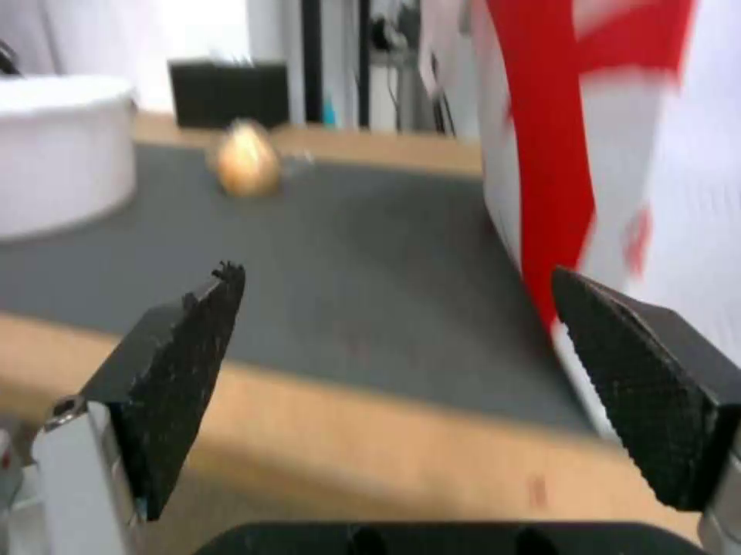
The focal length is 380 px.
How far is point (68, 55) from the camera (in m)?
0.940
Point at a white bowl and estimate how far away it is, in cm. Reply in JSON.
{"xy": [65, 126], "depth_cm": 34.5}
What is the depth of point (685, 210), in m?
0.177
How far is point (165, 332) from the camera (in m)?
0.086
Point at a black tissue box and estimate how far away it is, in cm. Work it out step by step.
Location: (214, 93)
Endpoints: (173, 94), (288, 94)
Span in the image = 288 - 173 = 115 px
Physical span ≈ 22.6 cm
Distance from the camera = focal length × physical span / span in the image = 380 × 22.6 / 115 = 74.7 cm
